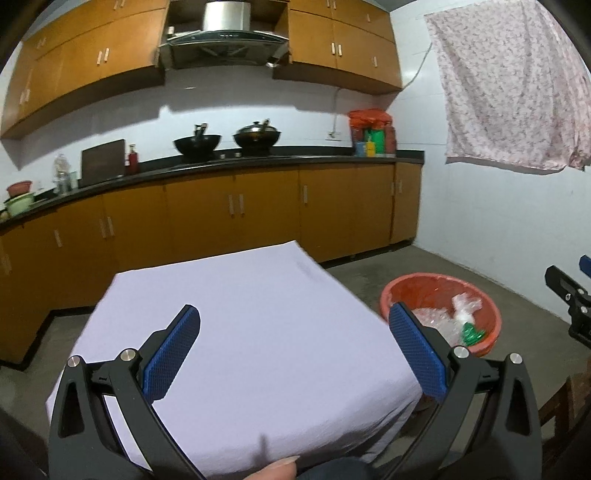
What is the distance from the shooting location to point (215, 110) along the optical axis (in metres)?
1.457

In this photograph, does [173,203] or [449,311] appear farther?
[173,203]

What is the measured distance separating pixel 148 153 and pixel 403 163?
1.953 meters

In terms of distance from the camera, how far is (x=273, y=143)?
141.7cm

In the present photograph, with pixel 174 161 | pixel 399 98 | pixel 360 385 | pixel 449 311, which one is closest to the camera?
pixel 360 385

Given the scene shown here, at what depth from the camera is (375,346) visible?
303mm

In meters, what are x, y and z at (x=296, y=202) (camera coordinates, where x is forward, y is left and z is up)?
(1.342, -0.007, 0.221)

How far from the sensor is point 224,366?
11.00 inches

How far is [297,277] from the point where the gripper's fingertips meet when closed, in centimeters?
39.8

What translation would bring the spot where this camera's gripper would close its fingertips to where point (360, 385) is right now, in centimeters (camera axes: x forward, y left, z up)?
(11.2, -8.6, -15.4)

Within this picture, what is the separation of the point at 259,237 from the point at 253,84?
1.258m

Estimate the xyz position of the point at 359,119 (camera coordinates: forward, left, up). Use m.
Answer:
(1.768, -0.580, 1.074)

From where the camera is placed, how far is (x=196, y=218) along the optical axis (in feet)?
3.731

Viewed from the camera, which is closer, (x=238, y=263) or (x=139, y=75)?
(x=238, y=263)

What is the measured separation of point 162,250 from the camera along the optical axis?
110.6 centimetres

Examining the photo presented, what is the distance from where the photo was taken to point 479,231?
49.98 inches

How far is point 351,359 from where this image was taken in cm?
28.9

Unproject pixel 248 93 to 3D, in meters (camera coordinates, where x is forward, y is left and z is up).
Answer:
(1.506, 0.370, 1.155)

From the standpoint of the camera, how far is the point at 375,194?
1.553 m

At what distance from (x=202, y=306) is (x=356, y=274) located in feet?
4.111

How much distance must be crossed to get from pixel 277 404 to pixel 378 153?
6.747 feet

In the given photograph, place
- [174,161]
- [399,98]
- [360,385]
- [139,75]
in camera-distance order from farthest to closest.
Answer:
[399,98], [174,161], [139,75], [360,385]

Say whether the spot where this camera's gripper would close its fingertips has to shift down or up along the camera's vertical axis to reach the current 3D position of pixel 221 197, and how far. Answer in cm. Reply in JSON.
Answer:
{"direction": "up", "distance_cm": 26.2}

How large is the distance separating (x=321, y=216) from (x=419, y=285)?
982 mm

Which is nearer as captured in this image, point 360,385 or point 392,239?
point 360,385

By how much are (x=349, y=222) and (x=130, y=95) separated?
1.952 metres

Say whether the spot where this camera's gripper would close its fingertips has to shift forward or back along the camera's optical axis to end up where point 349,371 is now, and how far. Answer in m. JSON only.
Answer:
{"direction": "forward", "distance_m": 0.137}
